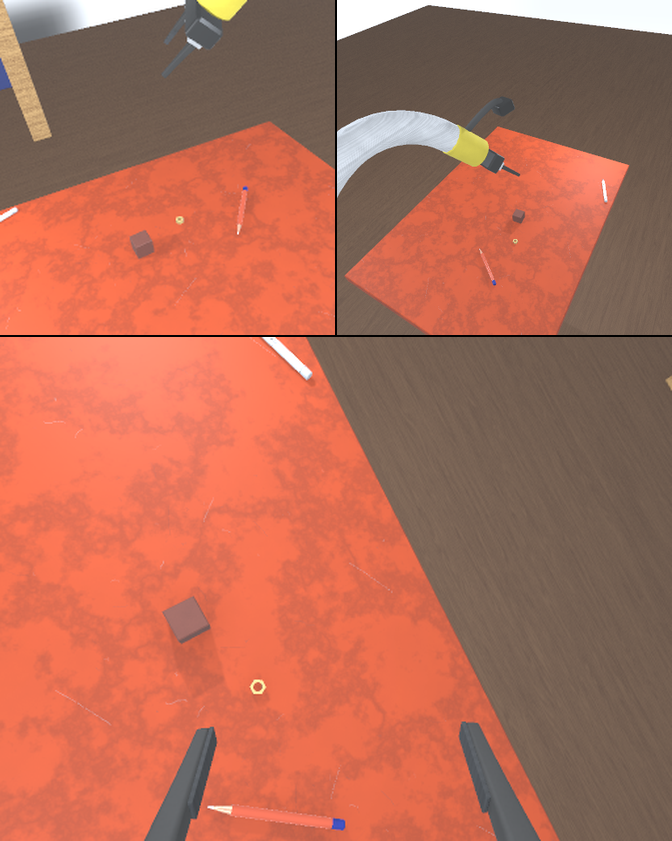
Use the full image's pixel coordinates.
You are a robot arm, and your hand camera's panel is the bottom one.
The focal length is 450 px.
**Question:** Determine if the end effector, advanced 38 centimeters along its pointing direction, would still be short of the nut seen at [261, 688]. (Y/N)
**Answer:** N

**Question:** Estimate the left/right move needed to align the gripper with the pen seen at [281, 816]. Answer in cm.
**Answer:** left: 4.7 centimeters

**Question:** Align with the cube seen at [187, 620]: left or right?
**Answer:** left

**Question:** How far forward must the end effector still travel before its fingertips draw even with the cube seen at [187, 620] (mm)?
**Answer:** 234 millimeters

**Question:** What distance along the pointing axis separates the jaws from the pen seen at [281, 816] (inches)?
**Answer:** 5.8 inches

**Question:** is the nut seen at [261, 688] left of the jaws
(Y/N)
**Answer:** Y

